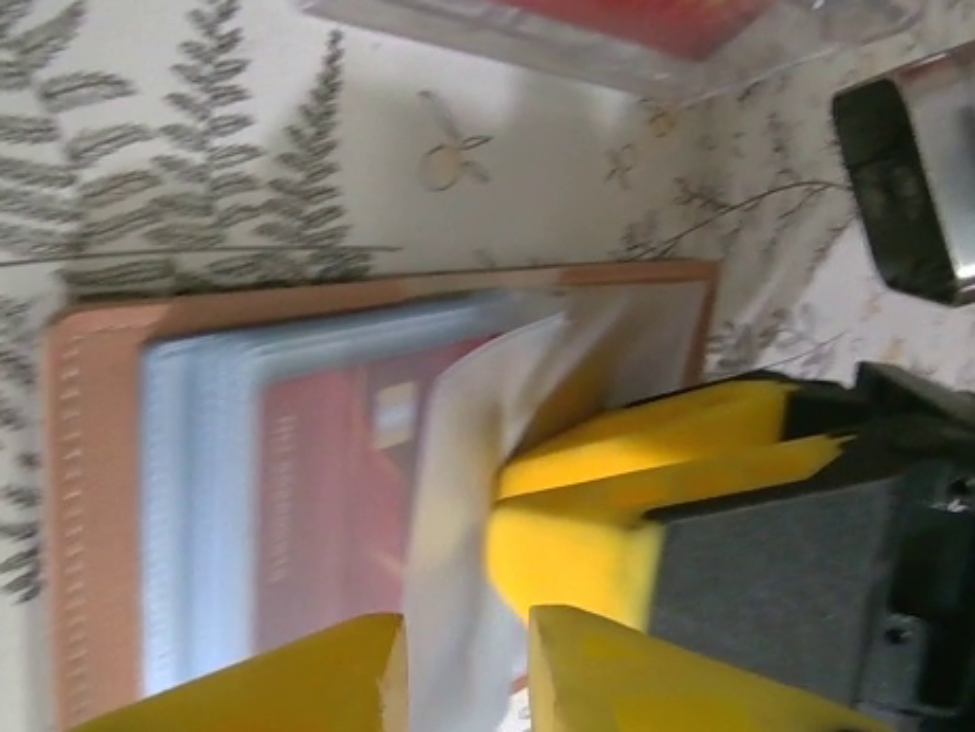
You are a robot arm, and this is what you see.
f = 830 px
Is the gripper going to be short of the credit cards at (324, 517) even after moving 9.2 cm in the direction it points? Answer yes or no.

no

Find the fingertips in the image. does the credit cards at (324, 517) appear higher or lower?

higher

